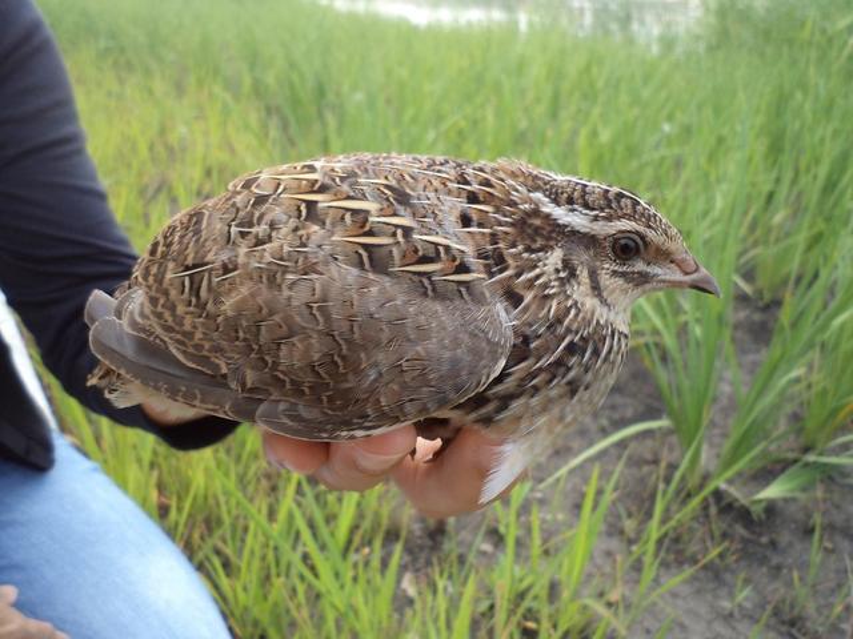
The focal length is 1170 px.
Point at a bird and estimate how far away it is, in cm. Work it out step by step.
Location: (389, 302)
Edges: (85, 318), (715, 281)
Apparent span = sqrt((715 - 85)**2 + (318 - 281)**2) = 631 px
Real span ~ 16.5 cm
Depth = focal length * real span / apparent span = 1170 * 16.5 / 631 = 30.6 cm
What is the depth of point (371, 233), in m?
0.30
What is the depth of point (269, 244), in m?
0.30
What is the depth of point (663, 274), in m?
0.32
